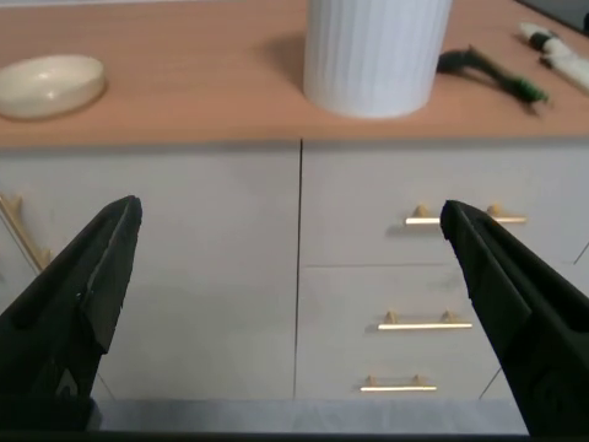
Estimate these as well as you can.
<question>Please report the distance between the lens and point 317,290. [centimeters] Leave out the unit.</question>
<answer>60.3</answer>
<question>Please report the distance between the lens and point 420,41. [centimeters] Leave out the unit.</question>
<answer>36.6</answer>
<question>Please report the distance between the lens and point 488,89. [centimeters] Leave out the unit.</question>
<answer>46.6</answer>
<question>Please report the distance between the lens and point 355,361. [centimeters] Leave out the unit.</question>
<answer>75.2</answer>
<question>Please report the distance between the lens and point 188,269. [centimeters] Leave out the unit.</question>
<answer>56.5</answer>
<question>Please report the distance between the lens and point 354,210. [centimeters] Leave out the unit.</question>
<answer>49.7</answer>
